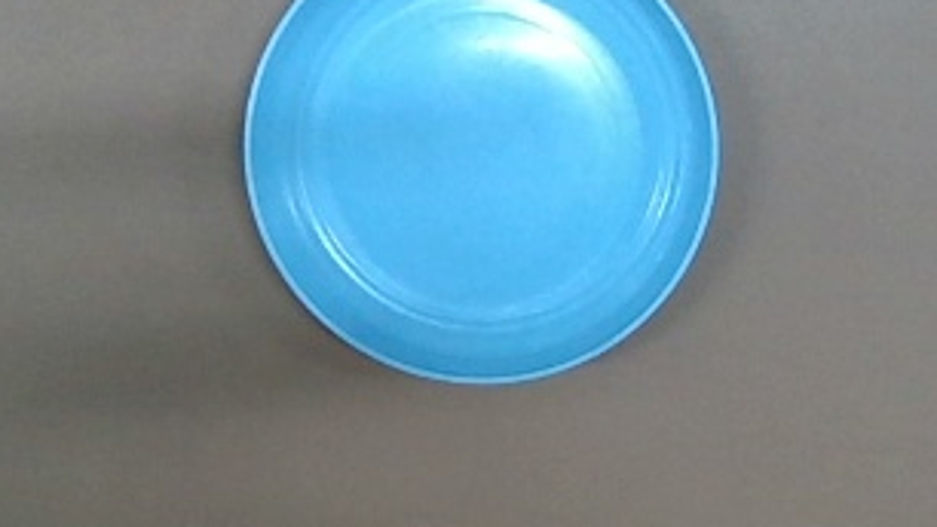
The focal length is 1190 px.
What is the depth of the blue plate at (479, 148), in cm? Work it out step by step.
True size ≈ 19.8 cm
Edge pixels: (243, 150), (721, 150)
Apparent size = 721 − 243 = 478 px
Distance from the camera = focal length × true size / apparent size = 1190 × 19.8 / 478 = 49.3 cm
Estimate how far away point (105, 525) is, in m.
0.545
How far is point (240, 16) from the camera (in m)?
0.506
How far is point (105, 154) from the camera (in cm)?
51.5
